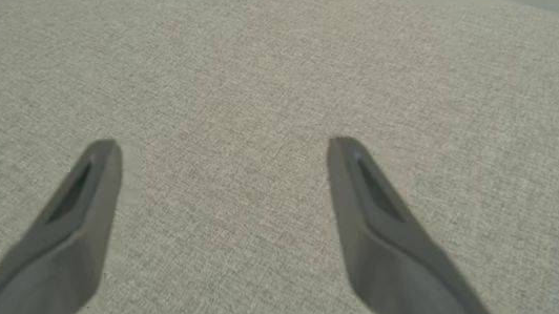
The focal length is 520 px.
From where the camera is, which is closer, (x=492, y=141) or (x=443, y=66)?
(x=492, y=141)

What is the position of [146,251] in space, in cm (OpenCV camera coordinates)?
(-5.4, 3.9, 21.1)

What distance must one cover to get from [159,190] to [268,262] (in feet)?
0.194

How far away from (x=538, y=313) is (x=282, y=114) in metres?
0.134

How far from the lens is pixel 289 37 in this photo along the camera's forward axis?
1.036 feet

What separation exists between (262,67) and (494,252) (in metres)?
0.147

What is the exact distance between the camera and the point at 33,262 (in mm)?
75

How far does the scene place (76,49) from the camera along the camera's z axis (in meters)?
0.299

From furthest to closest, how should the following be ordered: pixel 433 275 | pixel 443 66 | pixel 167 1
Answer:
1. pixel 167 1
2. pixel 443 66
3. pixel 433 275

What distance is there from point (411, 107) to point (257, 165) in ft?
0.288

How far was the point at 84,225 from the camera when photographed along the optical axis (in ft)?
0.270

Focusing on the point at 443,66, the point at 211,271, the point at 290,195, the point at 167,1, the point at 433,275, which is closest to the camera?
the point at 433,275

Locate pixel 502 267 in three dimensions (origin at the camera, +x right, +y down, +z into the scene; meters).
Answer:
(0.084, 0.041, 0.215)

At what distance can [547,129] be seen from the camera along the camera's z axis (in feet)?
0.887

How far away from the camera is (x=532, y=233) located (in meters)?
0.226

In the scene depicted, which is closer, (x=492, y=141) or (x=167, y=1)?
(x=492, y=141)

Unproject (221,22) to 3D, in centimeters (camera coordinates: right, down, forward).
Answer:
(-3.7, -8.6, 32.3)

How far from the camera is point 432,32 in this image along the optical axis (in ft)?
1.084

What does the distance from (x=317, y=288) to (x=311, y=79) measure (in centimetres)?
12.4

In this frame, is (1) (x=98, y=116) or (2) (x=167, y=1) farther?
(2) (x=167, y=1)

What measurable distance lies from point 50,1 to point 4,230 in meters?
0.193

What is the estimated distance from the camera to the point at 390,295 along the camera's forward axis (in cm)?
8.2

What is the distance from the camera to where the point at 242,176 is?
0.237 metres
